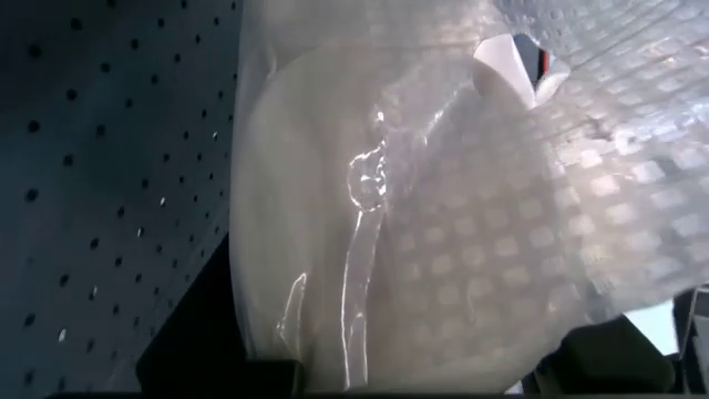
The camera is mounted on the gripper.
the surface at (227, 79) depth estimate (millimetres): 294
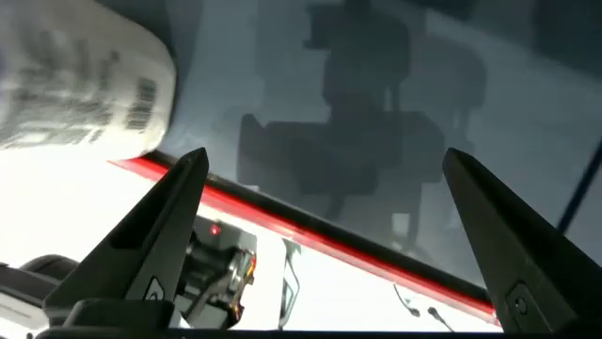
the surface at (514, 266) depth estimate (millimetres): 80
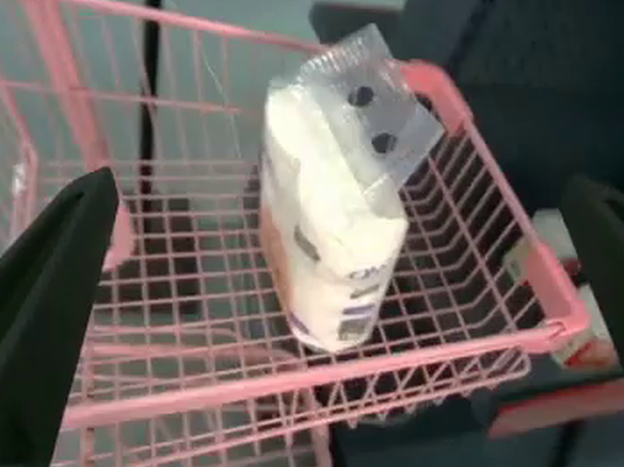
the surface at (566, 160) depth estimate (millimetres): 804
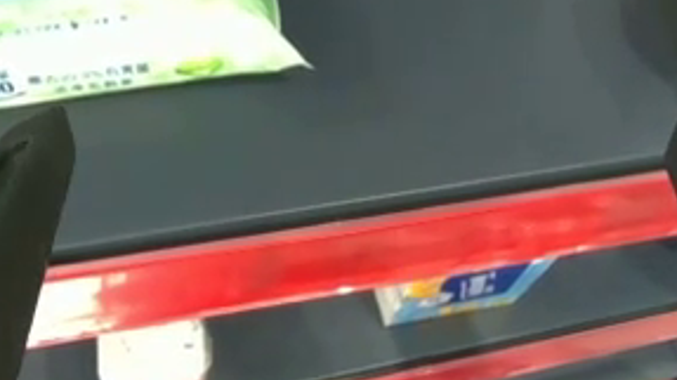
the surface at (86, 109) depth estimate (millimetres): 338
